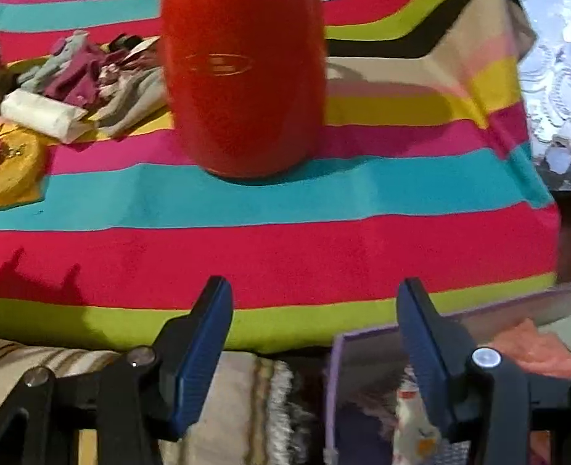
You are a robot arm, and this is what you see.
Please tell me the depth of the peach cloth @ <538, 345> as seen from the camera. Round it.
Approximately 0.27 meters

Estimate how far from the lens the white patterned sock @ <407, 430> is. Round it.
Approximately 0.23 meters

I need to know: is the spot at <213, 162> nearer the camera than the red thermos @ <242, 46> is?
No

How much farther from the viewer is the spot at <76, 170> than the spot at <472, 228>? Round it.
Approximately 0.04 meters

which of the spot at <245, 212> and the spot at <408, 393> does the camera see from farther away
The spot at <245, 212>

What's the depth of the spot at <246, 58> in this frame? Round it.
Approximately 0.22 meters

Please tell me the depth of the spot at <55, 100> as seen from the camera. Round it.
Approximately 0.34 meters

